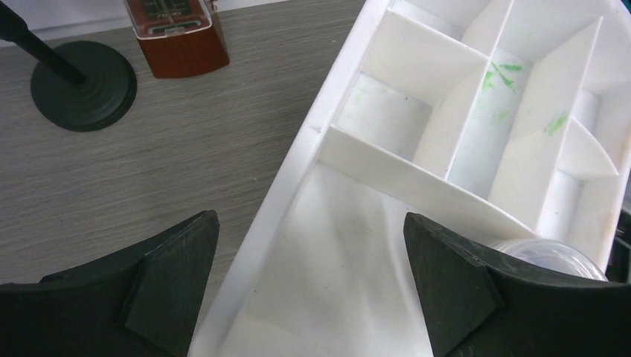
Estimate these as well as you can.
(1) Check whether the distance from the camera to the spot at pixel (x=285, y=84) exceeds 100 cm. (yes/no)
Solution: no
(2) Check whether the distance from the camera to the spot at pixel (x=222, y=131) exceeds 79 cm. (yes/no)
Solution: no
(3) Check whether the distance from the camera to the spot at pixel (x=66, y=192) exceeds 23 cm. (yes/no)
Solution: yes
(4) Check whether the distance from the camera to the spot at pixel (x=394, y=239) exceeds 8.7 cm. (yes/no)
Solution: yes
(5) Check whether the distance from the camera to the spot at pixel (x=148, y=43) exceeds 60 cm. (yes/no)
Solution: no
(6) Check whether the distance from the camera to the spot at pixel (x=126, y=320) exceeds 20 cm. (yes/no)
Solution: no
